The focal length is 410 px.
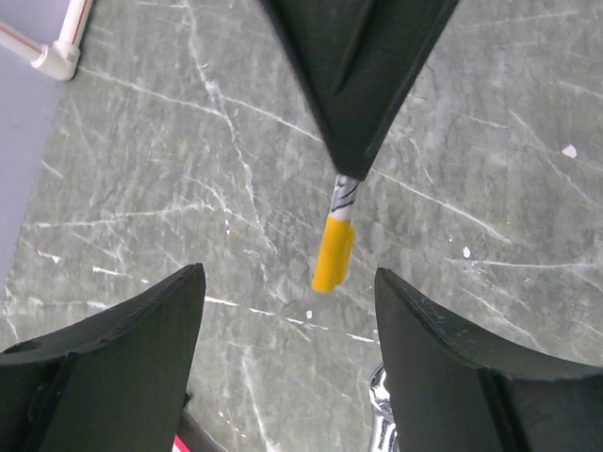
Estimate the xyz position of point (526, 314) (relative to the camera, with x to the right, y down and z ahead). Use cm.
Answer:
(16.4, 6.4, 29.2)

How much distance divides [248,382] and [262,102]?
28.2 cm

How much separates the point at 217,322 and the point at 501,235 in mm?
268

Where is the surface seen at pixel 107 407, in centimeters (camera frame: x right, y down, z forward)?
(-3.9, 3.6, 8.1)

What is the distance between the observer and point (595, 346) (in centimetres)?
27.1

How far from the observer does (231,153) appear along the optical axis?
1.427ft

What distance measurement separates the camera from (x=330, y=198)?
0.376m

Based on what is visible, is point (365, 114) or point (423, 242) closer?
point (365, 114)

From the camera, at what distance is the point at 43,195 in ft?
1.825

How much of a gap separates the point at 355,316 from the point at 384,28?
0.839ft

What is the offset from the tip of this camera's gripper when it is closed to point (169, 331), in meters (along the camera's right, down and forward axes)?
(-0.033, 0.011, -0.035)

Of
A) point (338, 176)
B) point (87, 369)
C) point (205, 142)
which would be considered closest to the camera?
point (87, 369)

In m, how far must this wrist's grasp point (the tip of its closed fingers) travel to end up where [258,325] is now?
0.246

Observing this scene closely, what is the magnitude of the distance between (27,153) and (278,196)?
39.5cm

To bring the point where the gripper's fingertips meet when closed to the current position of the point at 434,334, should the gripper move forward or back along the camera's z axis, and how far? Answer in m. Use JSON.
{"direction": "back", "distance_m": 0.062}

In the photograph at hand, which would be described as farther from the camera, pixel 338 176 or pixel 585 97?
pixel 585 97

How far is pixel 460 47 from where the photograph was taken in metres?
0.353

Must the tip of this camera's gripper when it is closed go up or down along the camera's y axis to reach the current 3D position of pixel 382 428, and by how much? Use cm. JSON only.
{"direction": "down", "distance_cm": 13.9}

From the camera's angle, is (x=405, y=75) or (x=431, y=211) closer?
(x=405, y=75)

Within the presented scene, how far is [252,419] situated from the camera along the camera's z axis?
1.193ft

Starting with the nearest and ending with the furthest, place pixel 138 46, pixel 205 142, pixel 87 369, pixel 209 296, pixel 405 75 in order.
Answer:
pixel 87 369, pixel 405 75, pixel 209 296, pixel 205 142, pixel 138 46

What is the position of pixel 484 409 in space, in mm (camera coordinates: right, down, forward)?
(27, 27, 60)

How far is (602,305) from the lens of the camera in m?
0.274

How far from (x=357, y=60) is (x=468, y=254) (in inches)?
8.86

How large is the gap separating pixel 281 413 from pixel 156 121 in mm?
359

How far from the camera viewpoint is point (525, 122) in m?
0.319

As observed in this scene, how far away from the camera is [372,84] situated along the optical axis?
0.465 ft
